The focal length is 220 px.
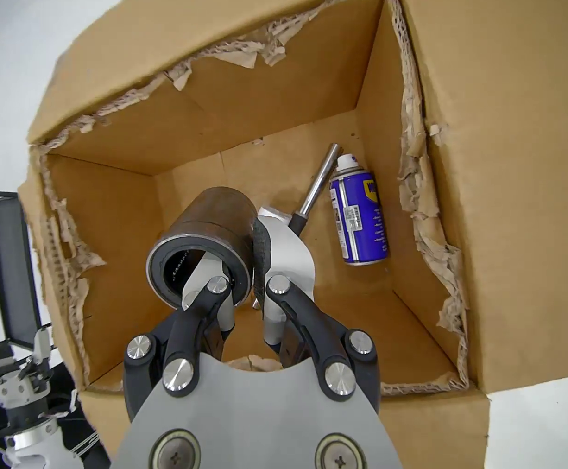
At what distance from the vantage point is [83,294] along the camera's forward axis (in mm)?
191

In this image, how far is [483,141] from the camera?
10.5 cm

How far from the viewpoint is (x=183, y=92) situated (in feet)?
0.51

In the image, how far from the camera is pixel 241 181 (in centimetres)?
29.0

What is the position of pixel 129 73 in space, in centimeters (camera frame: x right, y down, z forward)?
(-11.2, -11.6, 14.1)

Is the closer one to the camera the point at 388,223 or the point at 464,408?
the point at 464,408

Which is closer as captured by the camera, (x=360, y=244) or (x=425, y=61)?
(x=425, y=61)

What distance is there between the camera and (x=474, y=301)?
116 mm

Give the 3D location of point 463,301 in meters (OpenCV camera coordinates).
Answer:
(0.096, 0.036, 0.121)

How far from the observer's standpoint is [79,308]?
0.618ft

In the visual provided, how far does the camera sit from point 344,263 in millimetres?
273

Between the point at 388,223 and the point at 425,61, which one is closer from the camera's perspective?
the point at 425,61

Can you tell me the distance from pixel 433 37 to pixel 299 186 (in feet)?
0.62

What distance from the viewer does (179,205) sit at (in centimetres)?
30.8

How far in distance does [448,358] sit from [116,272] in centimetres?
30.4

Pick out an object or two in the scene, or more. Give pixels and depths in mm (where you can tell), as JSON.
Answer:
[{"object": "box floor", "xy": [400, 339], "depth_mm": 177}, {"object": "dark metal cylinder", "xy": [205, 244]}, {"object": "blue spray can", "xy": [358, 216], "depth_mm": 202}, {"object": "metal rod", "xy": [319, 182], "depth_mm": 253}]

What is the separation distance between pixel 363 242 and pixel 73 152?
282mm

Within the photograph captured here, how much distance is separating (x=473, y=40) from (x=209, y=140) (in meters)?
0.23
